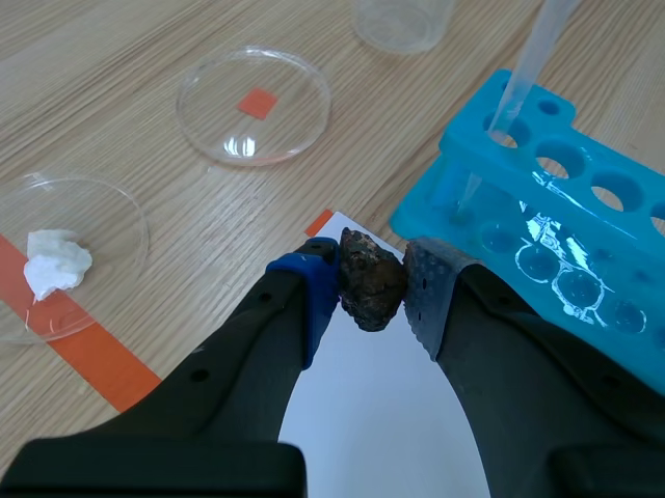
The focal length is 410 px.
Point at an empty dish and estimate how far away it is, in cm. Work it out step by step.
Location: (296, 130)
Opposite edges: (182, 130), (326, 83)
Span in pixels = sqrt((326 - 182)^2 + (130 - 83)^2) = 151 px
True span: about 9.4 cm
Distance from the camera = focal length * true span / span in pixels = 410 * 9.4 / 151 = 25.5 cm
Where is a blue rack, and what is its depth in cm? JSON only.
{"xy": [582, 206], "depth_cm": 13.6}
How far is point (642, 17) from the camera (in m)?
0.31
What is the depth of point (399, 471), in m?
0.16
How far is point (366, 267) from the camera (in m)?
0.12
